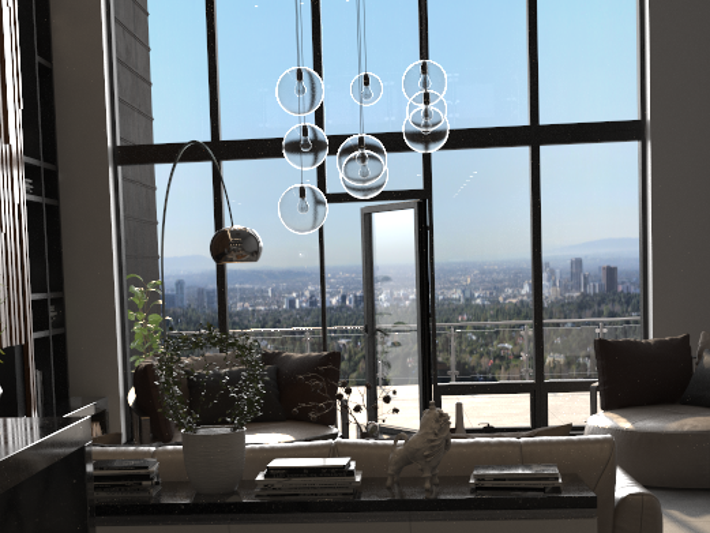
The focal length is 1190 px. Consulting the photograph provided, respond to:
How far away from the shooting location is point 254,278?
9.91 metres

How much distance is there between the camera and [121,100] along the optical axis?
9.95m

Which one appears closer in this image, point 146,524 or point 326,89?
point 146,524

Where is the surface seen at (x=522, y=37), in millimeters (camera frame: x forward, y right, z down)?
(9856, 1327, -1815)

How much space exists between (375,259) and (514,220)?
1.30m

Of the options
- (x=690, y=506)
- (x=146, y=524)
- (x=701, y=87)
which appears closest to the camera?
(x=146, y=524)

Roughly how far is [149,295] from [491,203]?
9.58 ft

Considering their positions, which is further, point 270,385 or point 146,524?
point 270,385

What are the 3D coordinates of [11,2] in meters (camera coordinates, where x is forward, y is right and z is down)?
(8.13, -2.34, -1.79)

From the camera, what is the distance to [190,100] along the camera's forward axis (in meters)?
9.93

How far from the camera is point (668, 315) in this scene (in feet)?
31.3

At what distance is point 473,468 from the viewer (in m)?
4.12

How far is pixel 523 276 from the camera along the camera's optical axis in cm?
984

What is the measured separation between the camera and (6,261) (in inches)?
306

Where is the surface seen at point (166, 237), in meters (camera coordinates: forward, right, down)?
(9.93, -1.57, -0.24)

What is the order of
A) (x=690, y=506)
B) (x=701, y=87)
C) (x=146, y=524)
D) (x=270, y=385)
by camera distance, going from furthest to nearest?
(x=701, y=87) → (x=270, y=385) → (x=690, y=506) → (x=146, y=524)

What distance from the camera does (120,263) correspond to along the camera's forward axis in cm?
983

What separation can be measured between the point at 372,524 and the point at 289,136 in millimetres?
3001

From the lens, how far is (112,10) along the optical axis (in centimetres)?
991

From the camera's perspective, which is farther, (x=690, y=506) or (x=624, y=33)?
(x=624, y=33)

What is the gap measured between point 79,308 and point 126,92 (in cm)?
184

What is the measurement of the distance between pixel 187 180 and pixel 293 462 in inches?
248

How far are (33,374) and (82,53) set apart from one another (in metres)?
2.88
